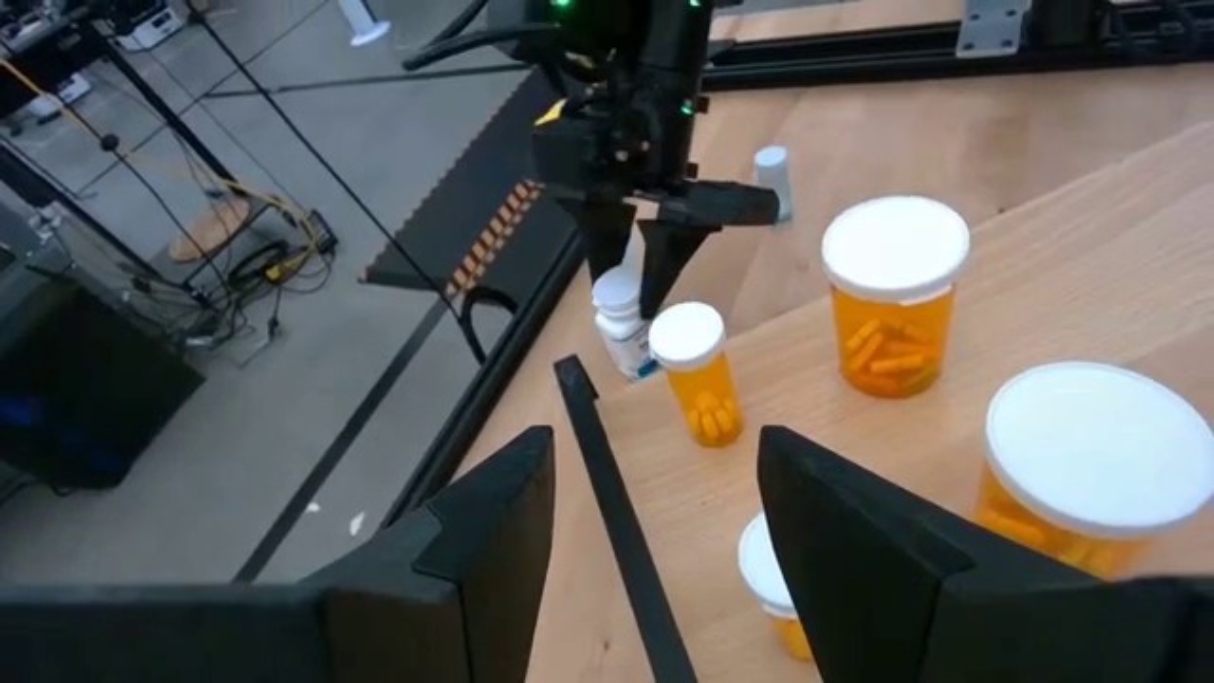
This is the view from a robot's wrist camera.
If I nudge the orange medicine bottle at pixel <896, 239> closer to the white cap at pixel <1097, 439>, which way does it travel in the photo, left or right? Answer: right
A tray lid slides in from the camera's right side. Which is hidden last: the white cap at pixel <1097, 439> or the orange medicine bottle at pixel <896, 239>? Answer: the orange medicine bottle
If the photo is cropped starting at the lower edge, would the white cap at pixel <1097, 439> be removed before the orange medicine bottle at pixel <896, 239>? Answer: yes
